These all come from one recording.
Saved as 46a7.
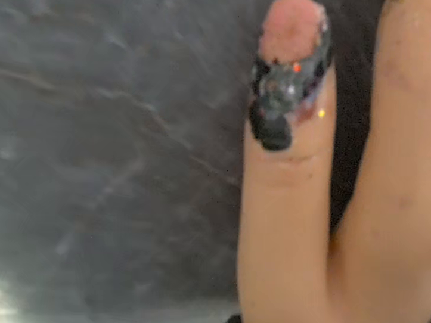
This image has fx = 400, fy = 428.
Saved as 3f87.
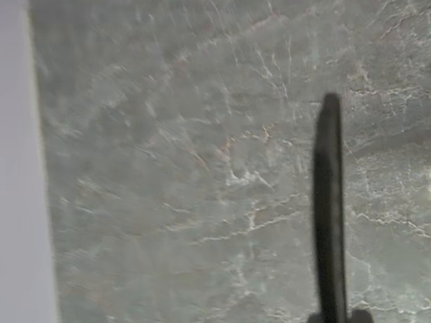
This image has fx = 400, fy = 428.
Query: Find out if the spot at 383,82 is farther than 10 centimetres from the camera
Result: Yep.
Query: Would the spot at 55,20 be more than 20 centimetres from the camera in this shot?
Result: Yep.
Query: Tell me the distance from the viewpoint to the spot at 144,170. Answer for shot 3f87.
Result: 34.3 centimetres.
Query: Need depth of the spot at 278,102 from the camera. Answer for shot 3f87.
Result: 25.5 centimetres.
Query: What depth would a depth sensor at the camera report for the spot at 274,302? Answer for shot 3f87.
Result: 28.1 centimetres.
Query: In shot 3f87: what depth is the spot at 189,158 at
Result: 31.1 centimetres.
